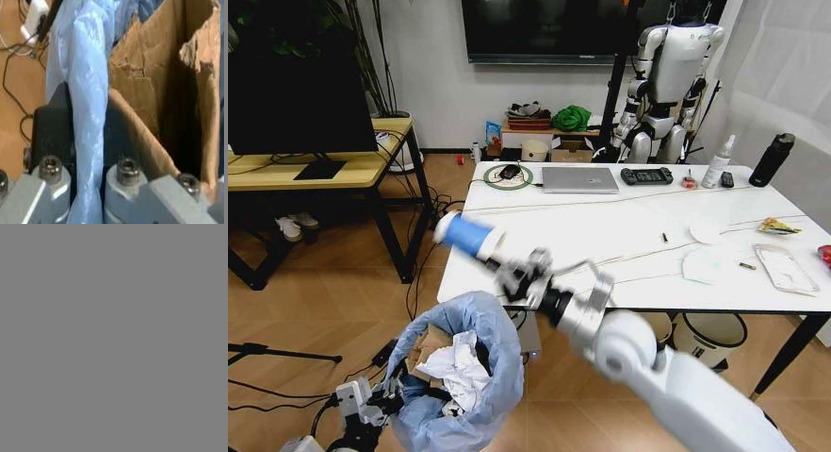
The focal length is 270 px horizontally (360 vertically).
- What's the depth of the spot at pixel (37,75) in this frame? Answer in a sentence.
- The distance between the lens and the spot at pixel (37,75) is 123.5 cm.
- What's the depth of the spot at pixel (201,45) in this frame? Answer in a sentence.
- The distance between the lens and the spot at pixel (201,45) is 13.5 cm.
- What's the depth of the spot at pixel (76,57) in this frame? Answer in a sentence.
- The distance between the lens and the spot at pixel (76,57) is 9.8 cm.
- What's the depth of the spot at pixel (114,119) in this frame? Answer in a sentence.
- The distance between the lens and the spot at pixel (114,119) is 11.2 cm.
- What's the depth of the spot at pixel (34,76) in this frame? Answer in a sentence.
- The distance between the lens and the spot at pixel (34,76) is 122.8 cm.
